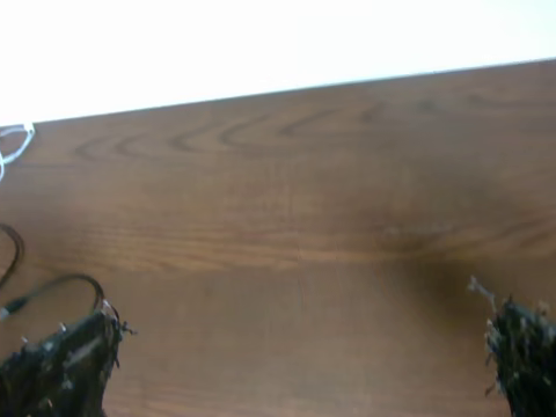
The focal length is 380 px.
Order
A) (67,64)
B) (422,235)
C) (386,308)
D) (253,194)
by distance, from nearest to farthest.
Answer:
(386,308)
(422,235)
(253,194)
(67,64)

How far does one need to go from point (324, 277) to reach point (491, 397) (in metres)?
0.210

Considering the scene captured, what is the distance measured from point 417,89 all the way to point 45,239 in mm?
645

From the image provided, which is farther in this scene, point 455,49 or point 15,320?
point 455,49

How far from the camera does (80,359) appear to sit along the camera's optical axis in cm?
8.2

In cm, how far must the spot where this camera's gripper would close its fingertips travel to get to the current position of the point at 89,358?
4.7

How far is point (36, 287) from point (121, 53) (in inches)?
15.71

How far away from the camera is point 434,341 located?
0.393 metres

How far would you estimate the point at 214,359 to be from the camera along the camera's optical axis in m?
0.437

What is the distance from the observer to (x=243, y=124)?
65.3 cm

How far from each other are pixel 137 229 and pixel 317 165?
28.9 centimetres

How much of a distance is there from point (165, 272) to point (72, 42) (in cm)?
43.1

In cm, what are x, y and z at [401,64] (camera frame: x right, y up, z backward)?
(20.6, 24.0, -61.3)

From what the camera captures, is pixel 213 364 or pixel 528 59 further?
pixel 528 59

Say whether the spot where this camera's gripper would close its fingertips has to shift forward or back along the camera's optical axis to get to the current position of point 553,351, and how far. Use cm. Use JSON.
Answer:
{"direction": "back", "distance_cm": 2.5}

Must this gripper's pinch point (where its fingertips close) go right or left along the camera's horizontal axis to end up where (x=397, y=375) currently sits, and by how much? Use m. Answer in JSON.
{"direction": "right", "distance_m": 0.121}

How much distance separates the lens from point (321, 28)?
579 millimetres

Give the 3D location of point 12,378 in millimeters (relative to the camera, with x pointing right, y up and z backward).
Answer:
(-45, -29, -66)

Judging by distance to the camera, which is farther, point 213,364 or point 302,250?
point 302,250

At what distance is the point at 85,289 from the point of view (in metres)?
0.535

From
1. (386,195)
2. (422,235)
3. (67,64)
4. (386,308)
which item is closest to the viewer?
(386,308)

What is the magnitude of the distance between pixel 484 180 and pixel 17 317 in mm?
665

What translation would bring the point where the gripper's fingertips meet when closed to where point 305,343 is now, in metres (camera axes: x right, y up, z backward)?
(0.027, -0.118, -0.329)

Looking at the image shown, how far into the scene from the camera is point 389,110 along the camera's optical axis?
0.596 meters

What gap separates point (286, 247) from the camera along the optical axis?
1.636ft

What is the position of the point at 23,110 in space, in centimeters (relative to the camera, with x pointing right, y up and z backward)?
(-51.6, 19.9, -78.0)

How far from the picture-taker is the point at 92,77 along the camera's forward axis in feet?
2.278
